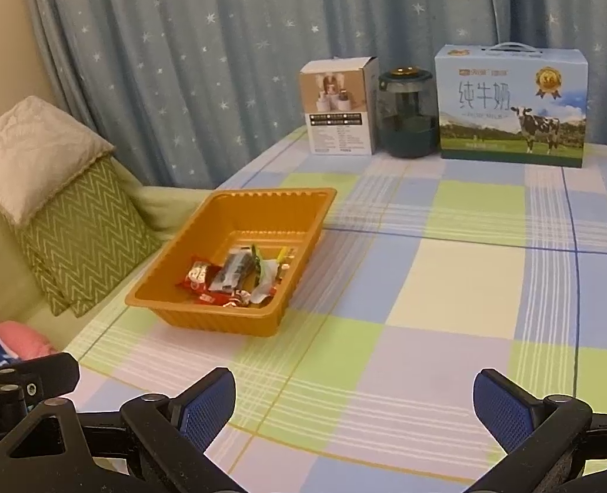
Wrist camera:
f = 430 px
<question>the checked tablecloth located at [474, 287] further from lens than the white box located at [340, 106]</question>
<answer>no</answer>
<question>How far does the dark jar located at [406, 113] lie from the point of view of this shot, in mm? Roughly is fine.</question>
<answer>785 mm</answer>
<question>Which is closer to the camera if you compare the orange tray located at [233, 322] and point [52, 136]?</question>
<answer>the orange tray located at [233, 322]</answer>
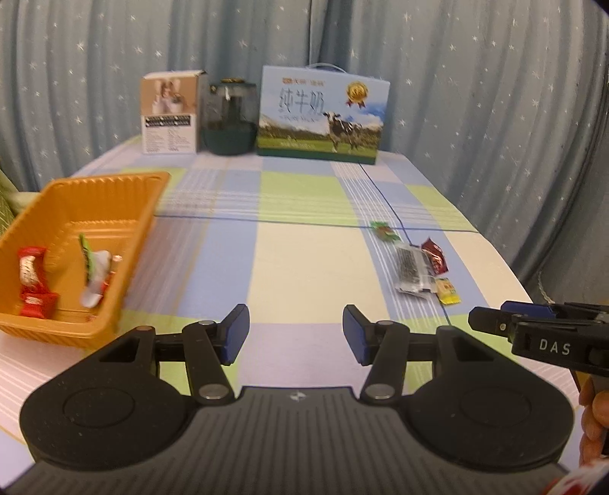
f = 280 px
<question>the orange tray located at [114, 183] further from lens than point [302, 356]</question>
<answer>yes</answer>
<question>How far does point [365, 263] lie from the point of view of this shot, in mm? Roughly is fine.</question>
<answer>341 mm</answer>
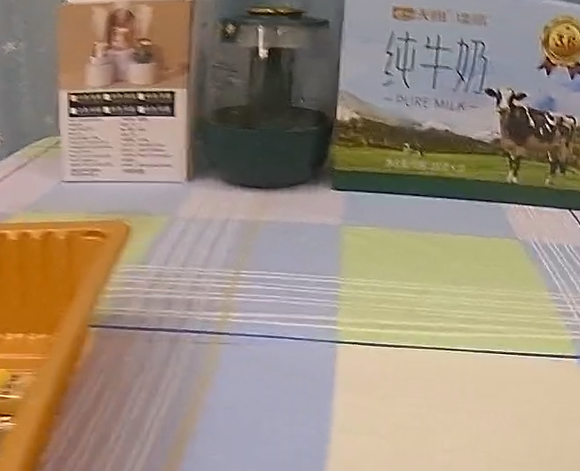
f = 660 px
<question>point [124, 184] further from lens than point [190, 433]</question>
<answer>yes</answer>
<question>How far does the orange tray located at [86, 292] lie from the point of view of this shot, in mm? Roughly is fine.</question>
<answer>307 mm</answer>
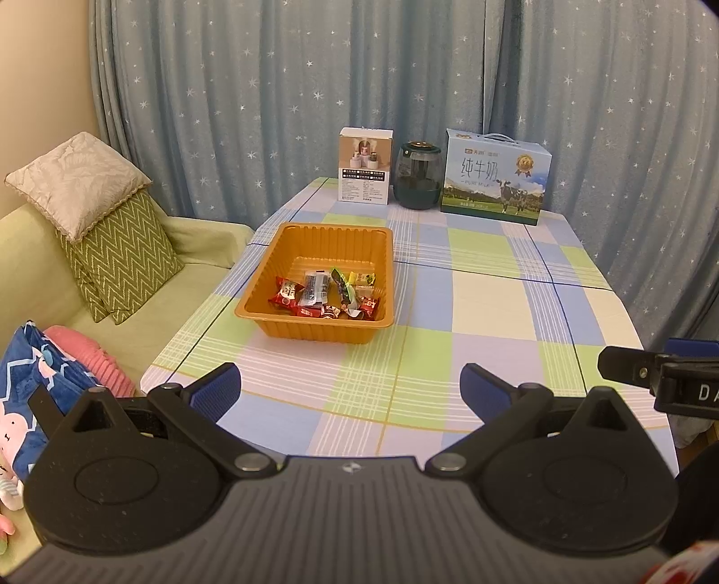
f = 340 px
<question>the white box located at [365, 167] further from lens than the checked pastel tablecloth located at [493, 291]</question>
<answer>yes</answer>
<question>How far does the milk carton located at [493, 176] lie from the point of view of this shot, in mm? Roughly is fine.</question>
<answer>749 mm</answer>
